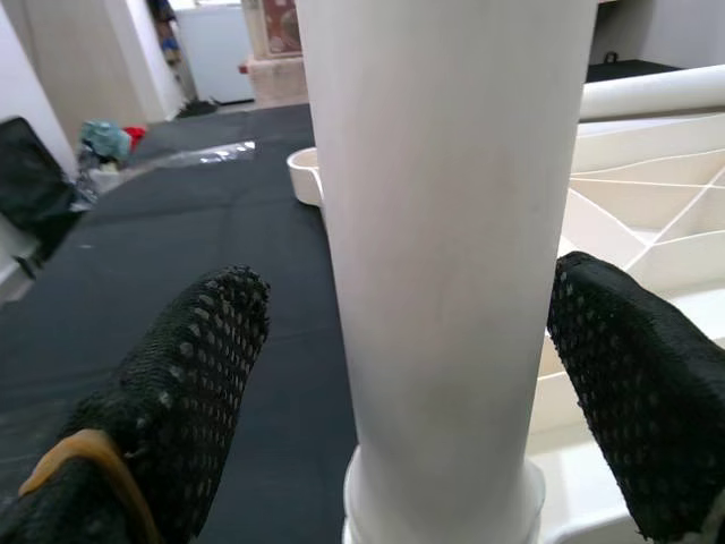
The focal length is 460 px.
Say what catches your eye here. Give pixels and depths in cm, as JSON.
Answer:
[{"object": "leg", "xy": [441, 248], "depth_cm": 6.8}]

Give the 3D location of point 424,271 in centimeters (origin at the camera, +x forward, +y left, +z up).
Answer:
(6.9, -0.9, -0.1)

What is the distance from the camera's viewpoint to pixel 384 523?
0.101 metres

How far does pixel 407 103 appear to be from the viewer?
0.060 m

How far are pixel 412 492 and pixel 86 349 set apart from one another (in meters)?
0.266

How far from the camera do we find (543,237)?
0.227ft

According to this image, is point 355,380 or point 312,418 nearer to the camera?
point 355,380

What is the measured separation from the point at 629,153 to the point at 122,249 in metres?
0.441

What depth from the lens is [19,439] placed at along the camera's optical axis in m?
0.232

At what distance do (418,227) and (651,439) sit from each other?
44 mm

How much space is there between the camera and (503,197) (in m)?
0.065

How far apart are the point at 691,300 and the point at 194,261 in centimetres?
33.0

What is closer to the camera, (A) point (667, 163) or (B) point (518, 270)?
(B) point (518, 270)

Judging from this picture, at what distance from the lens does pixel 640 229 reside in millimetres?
309

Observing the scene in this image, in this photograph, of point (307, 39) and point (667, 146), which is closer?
point (307, 39)

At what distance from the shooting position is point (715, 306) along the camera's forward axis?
0.231 metres

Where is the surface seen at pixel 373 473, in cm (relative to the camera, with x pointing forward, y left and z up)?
(9.7, -0.2, -4.5)

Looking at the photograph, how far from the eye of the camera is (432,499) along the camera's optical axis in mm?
92
